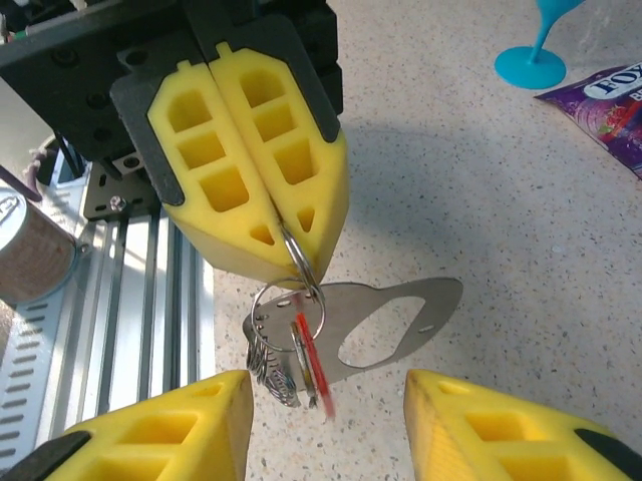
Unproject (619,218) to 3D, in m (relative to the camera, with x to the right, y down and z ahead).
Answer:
(0.249, -0.022, 0.326)

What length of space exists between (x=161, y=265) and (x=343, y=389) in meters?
0.187

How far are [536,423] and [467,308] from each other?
243mm

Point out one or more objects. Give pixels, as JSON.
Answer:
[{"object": "keyring", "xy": [310, 353]}]

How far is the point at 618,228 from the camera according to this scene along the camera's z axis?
321 mm

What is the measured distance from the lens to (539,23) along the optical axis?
1.564 ft

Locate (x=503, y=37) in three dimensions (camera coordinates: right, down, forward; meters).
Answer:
(0.217, -0.250, 0.468)

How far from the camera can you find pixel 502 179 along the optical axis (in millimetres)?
356

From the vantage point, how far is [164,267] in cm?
33.6

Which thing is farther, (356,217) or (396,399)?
(356,217)

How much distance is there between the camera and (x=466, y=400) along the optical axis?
0.241 feet

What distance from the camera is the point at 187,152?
10.2cm

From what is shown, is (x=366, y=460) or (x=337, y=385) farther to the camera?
(x=337, y=385)

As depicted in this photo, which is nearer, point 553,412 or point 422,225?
point 553,412

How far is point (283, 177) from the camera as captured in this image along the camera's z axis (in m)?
0.102

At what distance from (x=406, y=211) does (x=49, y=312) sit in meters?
0.312

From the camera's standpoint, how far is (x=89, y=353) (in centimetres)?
30.0

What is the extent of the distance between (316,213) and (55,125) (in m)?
0.087
